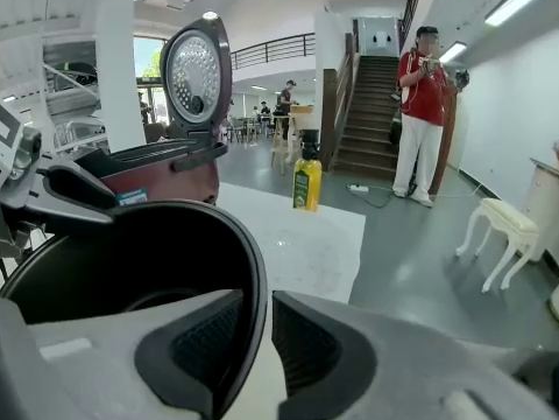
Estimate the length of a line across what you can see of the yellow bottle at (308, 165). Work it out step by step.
Real size: about 15.9 cm
Opposite edges: (305, 207), (311, 129)
Apparent size = sqrt((311 - 305)^2 + (207 - 129)^2) = 78 px
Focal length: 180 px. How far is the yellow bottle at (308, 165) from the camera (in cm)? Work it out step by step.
Distance from the camera = focal length * real size / apparent size = 180 * 15.9 / 78 = 36.7 cm
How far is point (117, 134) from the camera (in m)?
1.052
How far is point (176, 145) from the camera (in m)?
0.444
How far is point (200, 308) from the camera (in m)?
0.075
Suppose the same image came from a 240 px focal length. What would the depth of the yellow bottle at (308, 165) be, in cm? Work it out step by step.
Distance from the camera = focal length * real size / apparent size = 240 * 15.9 / 78 = 48.9 cm
